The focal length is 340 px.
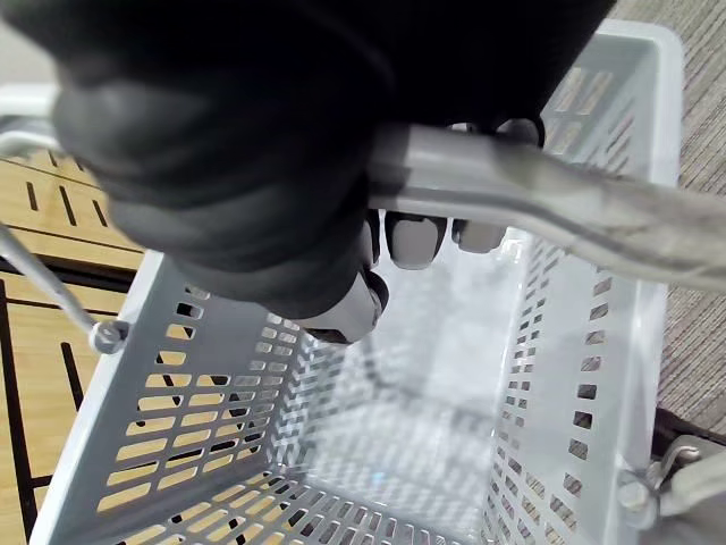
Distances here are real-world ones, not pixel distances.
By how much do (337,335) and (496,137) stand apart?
0.230ft

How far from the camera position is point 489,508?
0.279m

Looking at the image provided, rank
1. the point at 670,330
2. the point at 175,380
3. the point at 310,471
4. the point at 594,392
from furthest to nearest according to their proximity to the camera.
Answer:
the point at 670,330, the point at 310,471, the point at 175,380, the point at 594,392

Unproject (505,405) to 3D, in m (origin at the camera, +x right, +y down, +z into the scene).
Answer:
(0.130, 0.103, 0.295)

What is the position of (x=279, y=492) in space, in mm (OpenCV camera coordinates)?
(-67, 185, 307)

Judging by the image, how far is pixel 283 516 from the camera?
26.8 centimetres

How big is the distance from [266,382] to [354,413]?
93 millimetres

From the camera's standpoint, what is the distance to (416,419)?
0.328 m

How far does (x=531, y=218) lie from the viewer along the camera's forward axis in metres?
0.063

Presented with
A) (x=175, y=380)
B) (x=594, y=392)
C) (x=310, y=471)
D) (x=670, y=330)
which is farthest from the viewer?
(x=670, y=330)

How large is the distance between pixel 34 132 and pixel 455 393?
33.1 cm

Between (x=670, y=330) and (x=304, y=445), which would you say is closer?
(x=304, y=445)

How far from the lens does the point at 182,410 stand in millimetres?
248

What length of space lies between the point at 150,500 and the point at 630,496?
25.7cm

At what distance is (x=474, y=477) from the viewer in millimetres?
306

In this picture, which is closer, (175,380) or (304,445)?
(175,380)

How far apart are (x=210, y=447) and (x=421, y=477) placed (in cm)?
18.9

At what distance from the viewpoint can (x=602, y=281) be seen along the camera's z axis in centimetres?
16.7

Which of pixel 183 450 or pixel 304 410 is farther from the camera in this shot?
pixel 304 410

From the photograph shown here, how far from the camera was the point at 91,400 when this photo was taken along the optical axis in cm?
20.4

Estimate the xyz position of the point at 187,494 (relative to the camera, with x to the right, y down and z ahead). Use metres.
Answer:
(-0.119, 0.149, 0.245)

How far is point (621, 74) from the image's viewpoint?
0.181 m
